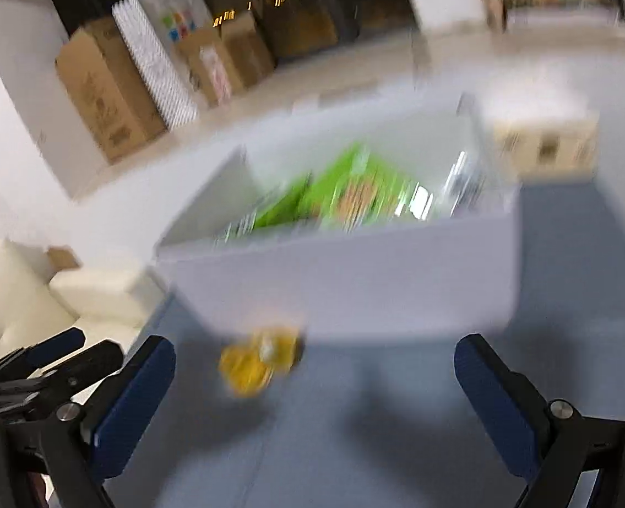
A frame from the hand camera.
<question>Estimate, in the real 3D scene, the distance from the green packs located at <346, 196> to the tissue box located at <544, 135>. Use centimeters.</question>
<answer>23.5 cm</answer>
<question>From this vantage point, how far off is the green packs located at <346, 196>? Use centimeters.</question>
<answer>29.0 cm</answer>
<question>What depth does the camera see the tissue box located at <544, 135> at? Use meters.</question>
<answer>0.288 m</answer>
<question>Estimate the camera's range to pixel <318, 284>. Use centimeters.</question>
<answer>23.8 cm</answer>
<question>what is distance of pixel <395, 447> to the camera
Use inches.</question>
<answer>7.8 in</answer>
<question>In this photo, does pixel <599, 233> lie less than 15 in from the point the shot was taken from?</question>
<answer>yes</answer>
